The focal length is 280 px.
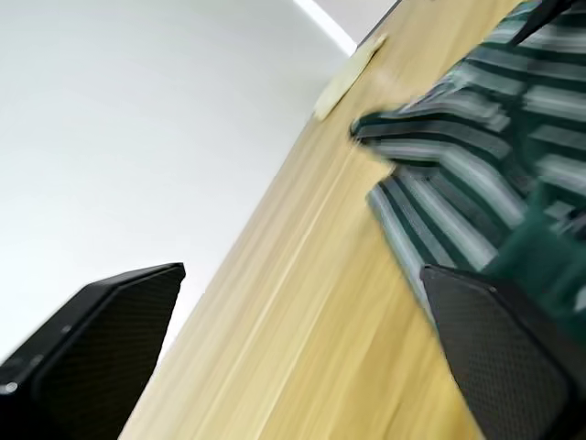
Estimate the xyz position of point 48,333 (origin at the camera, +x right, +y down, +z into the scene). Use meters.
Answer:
(-0.049, 0.019, 0.053)

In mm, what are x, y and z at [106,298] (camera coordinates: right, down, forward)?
(-42, 14, 62)

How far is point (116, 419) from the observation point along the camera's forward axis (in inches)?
2.51

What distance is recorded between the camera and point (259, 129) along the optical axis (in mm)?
697

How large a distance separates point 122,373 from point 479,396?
8.9 cm

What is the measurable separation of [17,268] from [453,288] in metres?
0.682

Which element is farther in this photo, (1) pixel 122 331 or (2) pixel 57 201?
(2) pixel 57 201

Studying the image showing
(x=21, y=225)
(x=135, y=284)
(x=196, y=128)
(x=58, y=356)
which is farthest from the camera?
(x=196, y=128)

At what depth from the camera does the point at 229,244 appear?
658 millimetres

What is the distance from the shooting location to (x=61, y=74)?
1.727 ft

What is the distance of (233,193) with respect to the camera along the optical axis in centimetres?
66.2

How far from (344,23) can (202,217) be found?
27.27 inches

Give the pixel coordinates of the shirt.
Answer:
[476,157]

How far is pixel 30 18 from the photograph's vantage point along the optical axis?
50.9 centimetres

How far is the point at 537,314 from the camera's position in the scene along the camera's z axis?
0.190 ft

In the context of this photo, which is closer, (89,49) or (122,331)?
(122,331)

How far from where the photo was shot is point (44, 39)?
0.517 metres

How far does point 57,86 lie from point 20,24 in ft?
0.450
